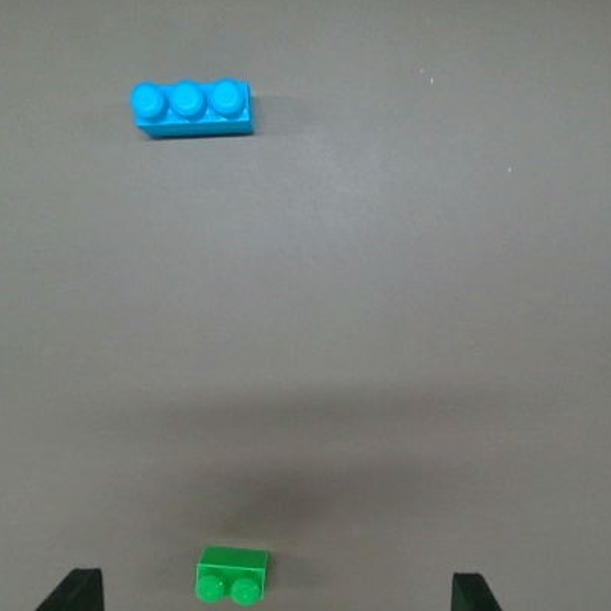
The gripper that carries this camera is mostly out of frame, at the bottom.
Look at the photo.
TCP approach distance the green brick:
35.9 cm
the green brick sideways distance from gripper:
6.6 cm to the left
